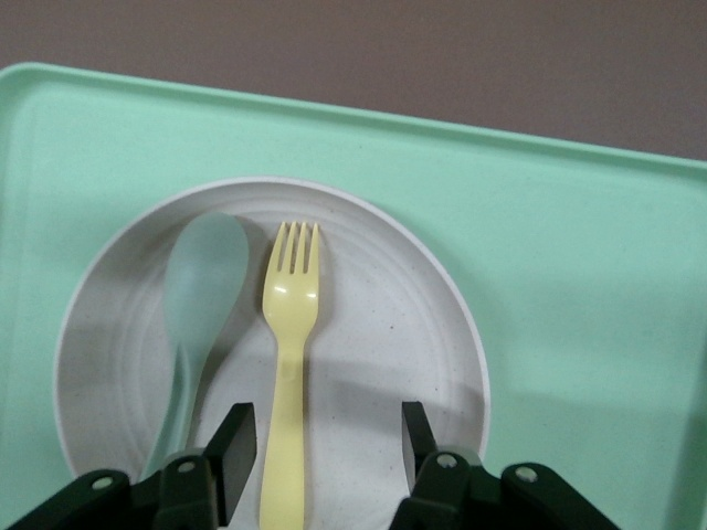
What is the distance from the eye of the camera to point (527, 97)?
0.199m

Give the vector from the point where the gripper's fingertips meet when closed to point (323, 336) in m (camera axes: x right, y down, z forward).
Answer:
(-0.005, -0.026, 0.043)

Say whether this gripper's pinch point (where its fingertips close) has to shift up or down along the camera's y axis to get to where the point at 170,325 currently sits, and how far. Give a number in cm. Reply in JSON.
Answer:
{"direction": "up", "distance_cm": 3.4}

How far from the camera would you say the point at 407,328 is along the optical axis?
20.3cm

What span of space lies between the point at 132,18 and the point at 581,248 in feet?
0.811

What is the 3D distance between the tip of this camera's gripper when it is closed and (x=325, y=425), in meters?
0.049

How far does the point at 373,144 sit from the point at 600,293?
5.01 inches

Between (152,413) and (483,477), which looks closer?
(483,477)

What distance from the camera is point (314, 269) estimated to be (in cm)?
19.4

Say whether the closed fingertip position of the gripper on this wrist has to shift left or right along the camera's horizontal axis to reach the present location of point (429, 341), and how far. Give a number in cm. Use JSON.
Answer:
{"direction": "right", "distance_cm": 4.5}

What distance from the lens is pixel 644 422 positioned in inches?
7.87

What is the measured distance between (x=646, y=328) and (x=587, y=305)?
2.9 cm

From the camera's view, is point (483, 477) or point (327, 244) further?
point (327, 244)

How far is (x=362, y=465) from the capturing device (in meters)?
0.210

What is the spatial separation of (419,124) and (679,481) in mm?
208

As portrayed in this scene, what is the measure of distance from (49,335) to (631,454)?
296 mm

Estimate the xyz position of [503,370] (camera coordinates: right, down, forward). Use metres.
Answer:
(0.070, 0.050, 0.205)

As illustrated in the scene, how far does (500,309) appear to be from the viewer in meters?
0.203

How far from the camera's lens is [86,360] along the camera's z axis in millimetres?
197

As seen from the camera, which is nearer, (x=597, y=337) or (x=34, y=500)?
(x=597, y=337)

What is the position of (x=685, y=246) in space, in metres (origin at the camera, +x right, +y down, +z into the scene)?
(0.151, -0.009, 0.194)

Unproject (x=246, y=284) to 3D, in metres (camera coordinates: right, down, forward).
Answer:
(-0.052, 0.008, 0.205)

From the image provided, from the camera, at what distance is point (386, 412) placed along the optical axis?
0.207m

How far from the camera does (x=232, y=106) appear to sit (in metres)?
0.207

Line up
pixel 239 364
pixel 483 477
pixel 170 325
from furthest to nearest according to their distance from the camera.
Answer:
pixel 239 364 → pixel 170 325 → pixel 483 477

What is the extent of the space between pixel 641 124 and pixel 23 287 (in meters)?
0.315

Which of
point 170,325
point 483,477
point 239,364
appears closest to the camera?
point 483,477
